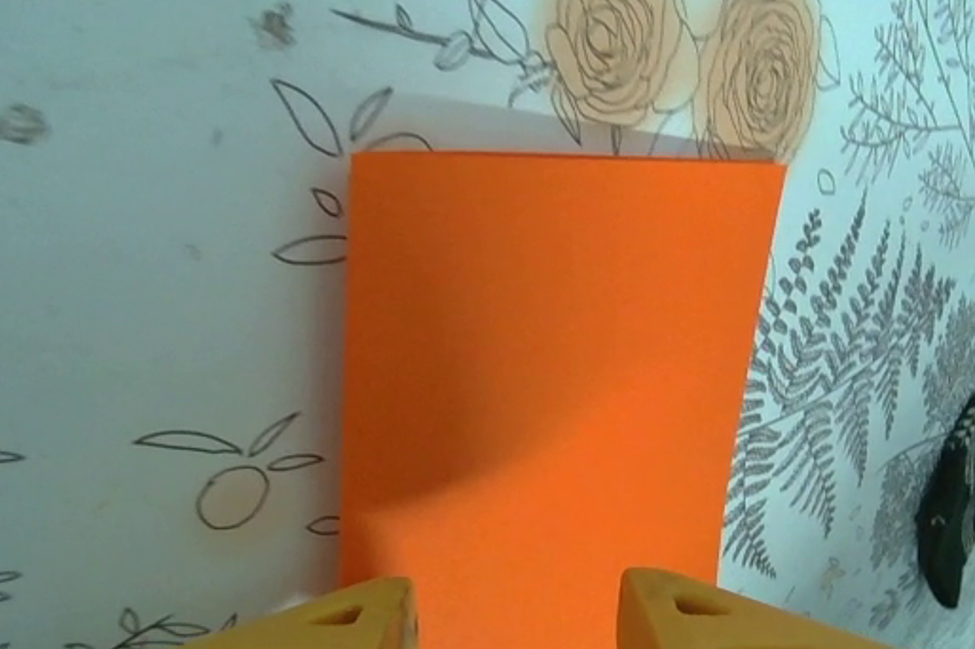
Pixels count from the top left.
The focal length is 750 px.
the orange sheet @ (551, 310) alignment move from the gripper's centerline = 0.2 inches right and 1.1 inches up
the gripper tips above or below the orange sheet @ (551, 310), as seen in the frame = below
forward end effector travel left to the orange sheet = 1.2 inches
